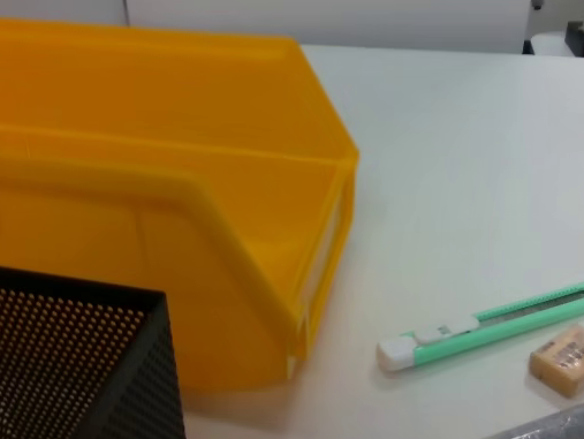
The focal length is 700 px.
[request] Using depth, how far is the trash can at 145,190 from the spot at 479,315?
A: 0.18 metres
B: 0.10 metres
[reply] A
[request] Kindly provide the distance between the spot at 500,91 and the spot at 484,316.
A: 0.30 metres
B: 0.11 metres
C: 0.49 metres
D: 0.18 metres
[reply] A
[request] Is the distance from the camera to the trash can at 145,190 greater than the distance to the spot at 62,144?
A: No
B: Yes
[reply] A
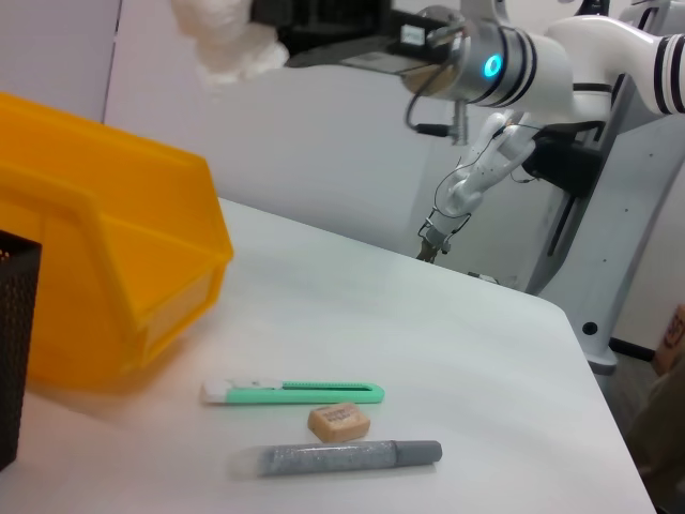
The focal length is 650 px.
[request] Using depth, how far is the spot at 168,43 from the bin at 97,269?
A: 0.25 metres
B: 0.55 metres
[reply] B
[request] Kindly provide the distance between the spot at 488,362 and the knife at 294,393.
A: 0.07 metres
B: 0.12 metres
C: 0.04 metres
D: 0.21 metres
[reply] D
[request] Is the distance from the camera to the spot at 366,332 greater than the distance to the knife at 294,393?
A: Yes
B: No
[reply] A
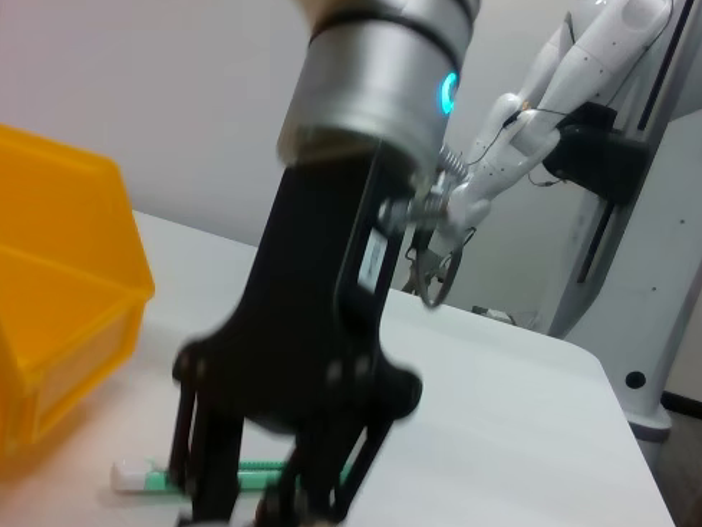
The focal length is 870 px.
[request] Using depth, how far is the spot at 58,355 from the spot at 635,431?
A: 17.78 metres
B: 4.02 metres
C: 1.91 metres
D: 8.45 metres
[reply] C
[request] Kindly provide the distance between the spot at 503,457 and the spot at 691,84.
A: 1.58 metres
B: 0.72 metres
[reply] A
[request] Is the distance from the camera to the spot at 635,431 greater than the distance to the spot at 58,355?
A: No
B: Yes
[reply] B
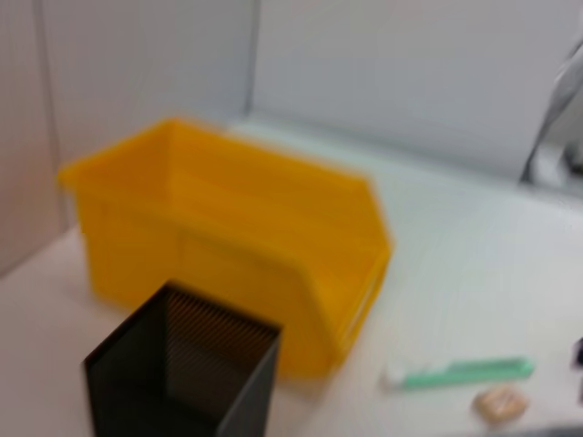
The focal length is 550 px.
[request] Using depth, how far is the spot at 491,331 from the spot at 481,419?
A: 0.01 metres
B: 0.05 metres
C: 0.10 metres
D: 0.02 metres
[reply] C
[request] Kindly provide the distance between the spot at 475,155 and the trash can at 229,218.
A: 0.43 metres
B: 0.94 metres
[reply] A
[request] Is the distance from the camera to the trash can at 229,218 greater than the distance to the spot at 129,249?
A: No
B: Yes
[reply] B
